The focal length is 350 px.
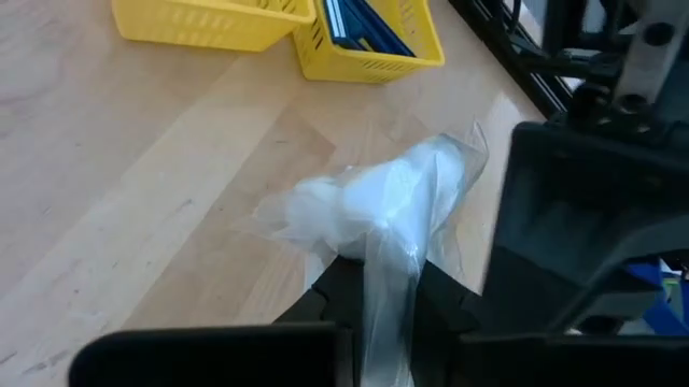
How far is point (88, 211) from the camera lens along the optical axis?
17.2cm

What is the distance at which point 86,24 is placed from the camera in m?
0.192

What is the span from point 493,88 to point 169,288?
0.407m

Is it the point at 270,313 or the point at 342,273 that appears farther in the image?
the point at 270,313

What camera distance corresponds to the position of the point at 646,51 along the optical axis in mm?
98

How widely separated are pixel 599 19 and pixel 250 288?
20.3 centimetres

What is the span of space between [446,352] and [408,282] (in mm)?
23

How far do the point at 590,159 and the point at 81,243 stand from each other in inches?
8.56

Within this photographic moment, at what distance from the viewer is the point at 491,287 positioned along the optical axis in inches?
4.38

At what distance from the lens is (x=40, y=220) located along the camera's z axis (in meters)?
0.161

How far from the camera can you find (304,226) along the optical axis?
0.101 meters

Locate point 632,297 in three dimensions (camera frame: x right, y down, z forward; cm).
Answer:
(10.9, 3.8, 13.2)

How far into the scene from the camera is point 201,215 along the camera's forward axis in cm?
20.2

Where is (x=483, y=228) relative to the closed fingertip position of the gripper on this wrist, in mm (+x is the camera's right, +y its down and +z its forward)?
(126, 12, 237)

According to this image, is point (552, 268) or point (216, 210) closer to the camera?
point (552, 268)

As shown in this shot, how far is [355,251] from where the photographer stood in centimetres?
8.9

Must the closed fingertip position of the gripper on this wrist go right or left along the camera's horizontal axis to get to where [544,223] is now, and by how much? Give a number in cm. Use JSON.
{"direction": "right", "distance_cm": 5.5}

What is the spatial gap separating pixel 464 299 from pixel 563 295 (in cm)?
5.3

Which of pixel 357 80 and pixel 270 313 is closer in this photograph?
pixel 270 313

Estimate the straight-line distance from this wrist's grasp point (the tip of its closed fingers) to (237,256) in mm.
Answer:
125

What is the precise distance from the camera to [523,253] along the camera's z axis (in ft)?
0.369

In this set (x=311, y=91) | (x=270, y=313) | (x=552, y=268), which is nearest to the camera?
(x=552, y=268)

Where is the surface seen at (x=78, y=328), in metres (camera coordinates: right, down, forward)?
(-0.124, 0.061, 0.159)

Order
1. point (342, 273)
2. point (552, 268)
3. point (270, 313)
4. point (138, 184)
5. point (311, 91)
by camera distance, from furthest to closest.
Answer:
1. point (311, 91)
2. point (270, 313)
3. point (138, 184)
4. point (552, 268)
5. point (342, 273)

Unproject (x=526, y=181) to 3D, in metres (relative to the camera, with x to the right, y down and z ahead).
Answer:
(0.063, -0.006, 0.121)

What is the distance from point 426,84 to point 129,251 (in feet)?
0.968

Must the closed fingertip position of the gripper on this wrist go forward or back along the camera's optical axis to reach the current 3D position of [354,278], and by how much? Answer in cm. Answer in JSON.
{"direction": "back", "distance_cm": 2.9}
